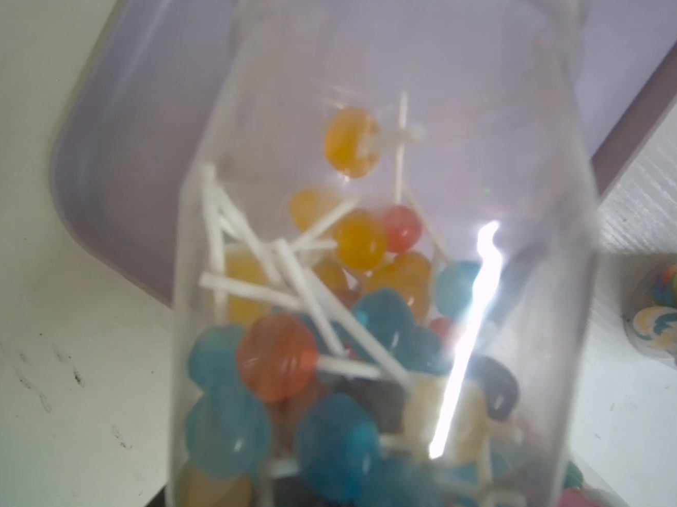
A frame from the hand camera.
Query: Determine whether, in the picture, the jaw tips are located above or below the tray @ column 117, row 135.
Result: below
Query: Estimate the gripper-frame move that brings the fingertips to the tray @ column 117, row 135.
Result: 11.0 centimeters to the left; 7.2 centimeters up; 11.8 centimeters forward
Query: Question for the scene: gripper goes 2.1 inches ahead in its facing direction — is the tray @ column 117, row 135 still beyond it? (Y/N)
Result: Y
